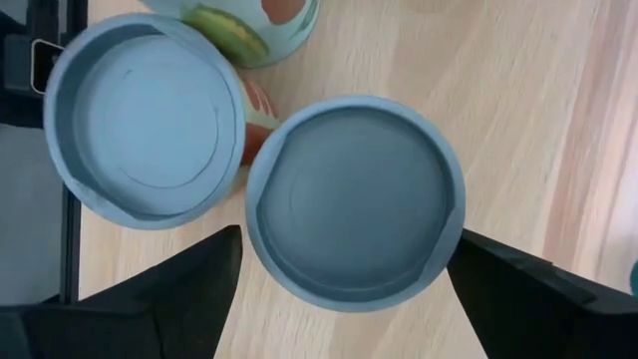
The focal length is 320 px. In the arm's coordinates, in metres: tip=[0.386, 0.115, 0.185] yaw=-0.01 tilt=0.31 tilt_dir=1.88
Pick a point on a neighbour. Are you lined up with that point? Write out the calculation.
Neighbour: at (148, 118)
Going straight down, the gripper lands at: (347, 236)
Offset right in the picture ≈ -0.065 m
Offset up in the picture ≈ 0.039 m
Picture right, in the arm's axes = (cos(yaw), sin(yaw)) = (cos(-0.01), sin(-0.01)) = (1.000, -0.010)
Picture up, in the arm's axes = (-sin(yaw), cos(yaw)) = (0.010, 1.000)
Move = offset right · picture right + offset up · picture up = -0.065 · (1.000, -0.010) + 0.039 · (0.010, 1.000) = (-0.065, 0.040) m
Target = tip + move = (0.386, 0.115) + (-0.065, 0.040) = (0.321, 0.155) m
Distance to move = √((-0.065)² + 0.040²) = 0.076 m
Lined up (within 0.02 m)? 0.076 ≥ 0.02, so no
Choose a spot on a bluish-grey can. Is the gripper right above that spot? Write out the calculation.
Bluish-grey can: at (355, 202)
Going straight down, the gripper lands at: (347, 236)
Offset right in the picture ≈ 0.002 m
Offset up in the picture ≈ 0.013 m
Picture right, in the arm's axes = (cos(yaw), sin(yaw)) = (cos(-0.01), sin(-0.01)) = (1.000, -0.010)
Picture up, in the arm's axes = (-sin(yaw), cos(yaw)) = (0.010, 1.000)
Move = offset right · picture right + offset up · picture up = 0.002 · (1.000, -0.010) + 0.013 · (0.010, 1.000) = (0.002, 0.013) m
Target = tip + move = (0.386, 0.115) + (0.002, 0.013) = (0.388, 0.128) m
Distance to move = √(0.002² + 0.013²) = 0.013 m
Lined up (within 0.02 m)? 0.013 < 0.02, so yes
